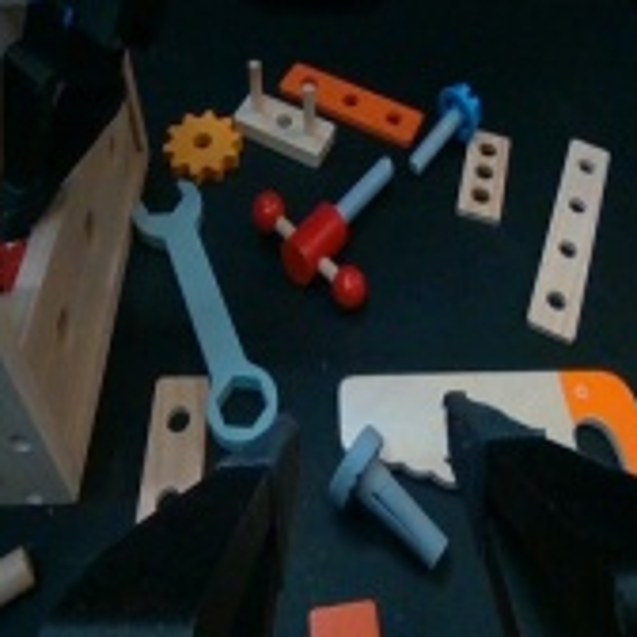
> whether the surface at (582,373) is farther from the viewer than the surface at (570,255)
no
> Tell me if the surface at (400,195) is nearer to the camera than 66 cm.
yes
> Distance to the surface at (483,104) exceeds distance to the surface at (286,358) by how much, in centimeters? No need to be exact. Leave out the unit.
11
> Say how far the surface at (104,449) is from the surface at (483,104). (Unit: centimeters) No need to be exact. Leave out the unit.
31
> Is the surface at (218,597) more distant from the camera than 4 cm?
yes
> Roughly how far is the surface at (218,597) from the surface at (570,255) in the actual scene, in centimeters? No need to be exact. Leave out the unit.
32
> Does the surface at (104,449) fall at a range of less than 57 cm from the camera?
yes
